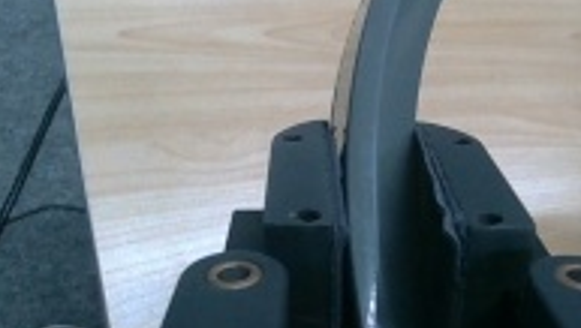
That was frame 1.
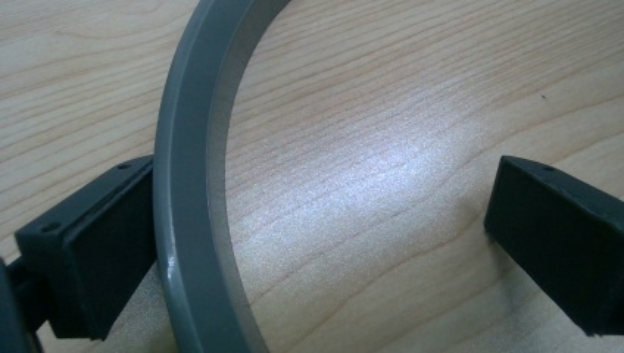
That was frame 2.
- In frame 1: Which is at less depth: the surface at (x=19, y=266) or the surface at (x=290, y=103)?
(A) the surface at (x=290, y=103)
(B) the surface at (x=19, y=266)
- A
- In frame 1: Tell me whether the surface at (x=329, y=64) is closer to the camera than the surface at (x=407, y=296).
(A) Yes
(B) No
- B
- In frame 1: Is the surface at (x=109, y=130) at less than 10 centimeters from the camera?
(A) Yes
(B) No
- B
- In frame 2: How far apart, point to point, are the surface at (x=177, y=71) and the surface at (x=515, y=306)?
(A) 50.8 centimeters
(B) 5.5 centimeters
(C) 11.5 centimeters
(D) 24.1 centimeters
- C
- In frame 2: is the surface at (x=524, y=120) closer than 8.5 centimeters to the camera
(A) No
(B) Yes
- A
